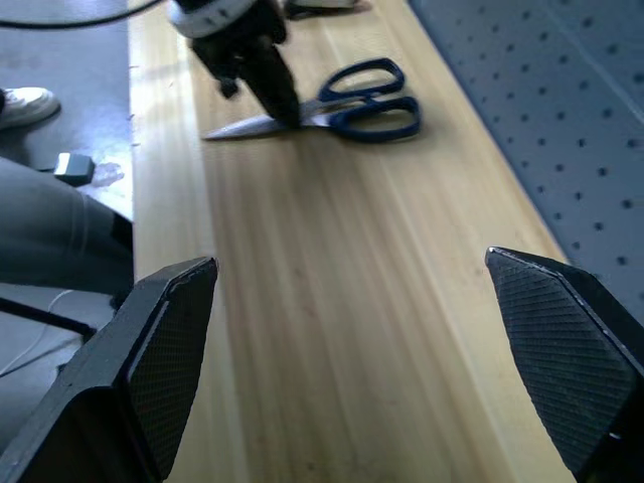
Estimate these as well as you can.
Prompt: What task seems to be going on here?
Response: Something dark, perhaps another gripper or a gloved hand, seems to be picking up or placing an object on the wooden table.

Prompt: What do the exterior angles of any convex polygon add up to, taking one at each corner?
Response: They always add up to 360 degrees.

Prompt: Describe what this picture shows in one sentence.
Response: A wrist camera looks past two open black gripper jaws at a wooden tabletop with a pair of blue-handled scissors that something dark is touching, beside a grey panel with holes.

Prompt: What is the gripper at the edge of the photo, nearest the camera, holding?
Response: Nothing; its jaws are open and empty.

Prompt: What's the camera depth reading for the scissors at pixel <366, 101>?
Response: 34.5 centimeters or so.

